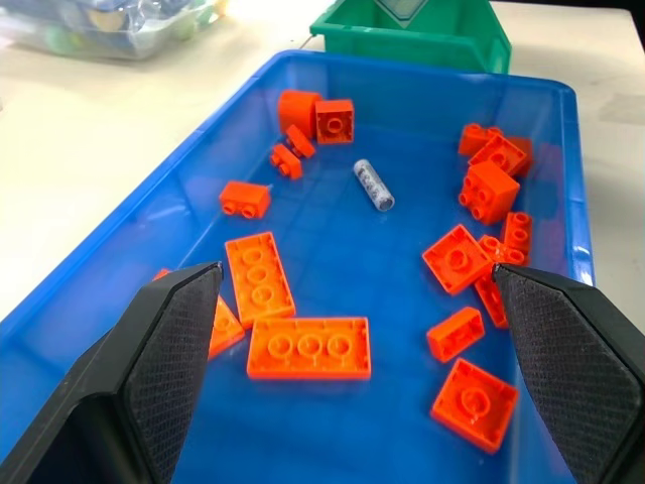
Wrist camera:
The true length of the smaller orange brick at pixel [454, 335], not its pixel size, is 32 mm.
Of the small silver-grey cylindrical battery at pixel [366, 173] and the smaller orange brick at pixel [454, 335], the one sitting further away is the small silver-grey cylindrical battery.
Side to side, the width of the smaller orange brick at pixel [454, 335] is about 17 mm.
